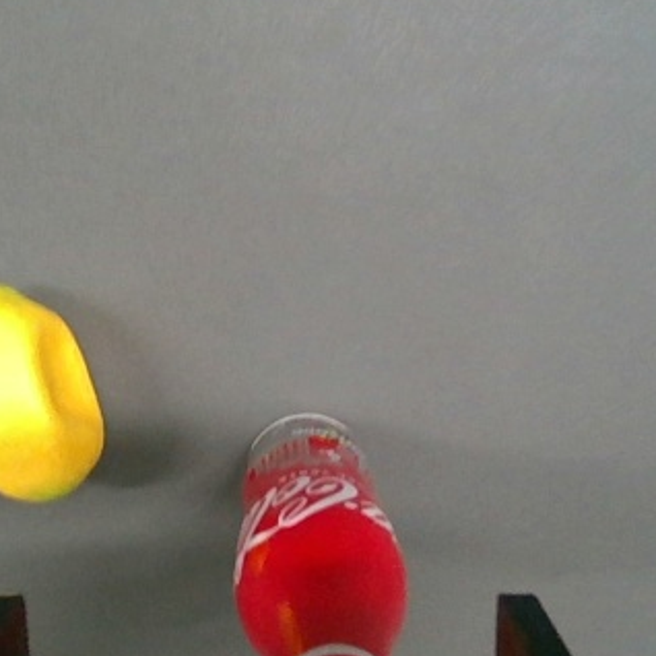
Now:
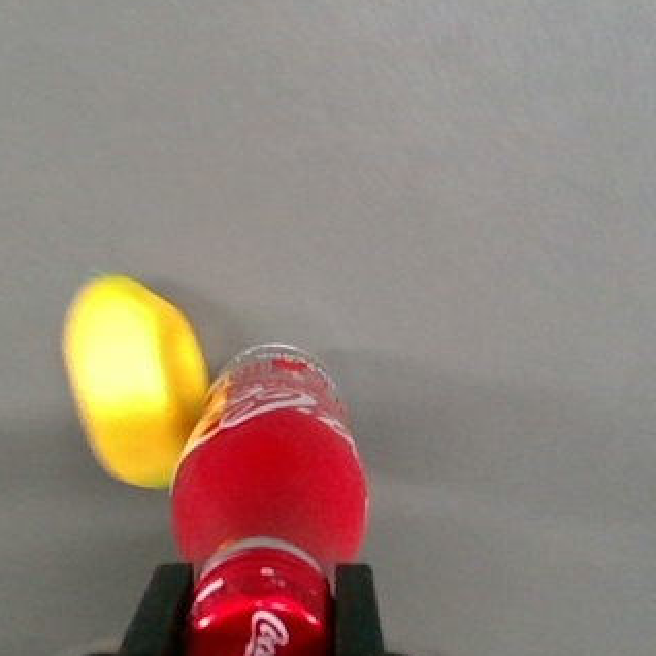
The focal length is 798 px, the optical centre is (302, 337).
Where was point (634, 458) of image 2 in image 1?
[535, 443]
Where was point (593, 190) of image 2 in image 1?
[475, 177]
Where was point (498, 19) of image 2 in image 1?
[370, 9]
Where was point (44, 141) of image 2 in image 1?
out of view
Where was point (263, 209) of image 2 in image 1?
[144, 211]
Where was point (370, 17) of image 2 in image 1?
[241, 11]
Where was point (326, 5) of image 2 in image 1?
[196, 0]
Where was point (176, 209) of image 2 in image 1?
[54, 215]
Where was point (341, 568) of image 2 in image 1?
on the gripper
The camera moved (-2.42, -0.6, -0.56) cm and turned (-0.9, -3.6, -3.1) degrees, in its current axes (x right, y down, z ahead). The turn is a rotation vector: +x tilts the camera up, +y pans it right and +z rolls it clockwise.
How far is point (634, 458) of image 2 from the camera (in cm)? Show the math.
In image 1: (535, 443)
Lens distortion: small
Without the rotation = (535, 443) rotated by (0.9, 3.6, 3.1) degrees = (584, 446)
Parallax in x = 584 - 634 = -50 px
Pixels from centre = 584 - 302 = 282 px
Depth = (focal length · move right - pixels from centre · move ahead) / parallax = (798 · (-2.42) - 282 · (-0.56)) / (-50) = (-1931.16 - (-157.92)) / (-50) = -1773.24 / (-50) = 35.5 cm
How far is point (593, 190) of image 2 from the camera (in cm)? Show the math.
In image 1: (475, 177)
Lens distortion: small
Without the rotation = (475, 177) rotated by (0.9, 3.6, 3.1) degrees = (538, 172)
Parallax in x = 538 - 593 = -55 px
Pixels from centre = 538 - 302 = 236 px
Depth = (focal length · move right - pixels from centre · move ahead) / parallax = (798 · (-2.42) - 236 · (-0.56)) / (-55) = (-1931.16 - (-132.16)) / (-55) = -1799 / (-55) = 32.7 cm
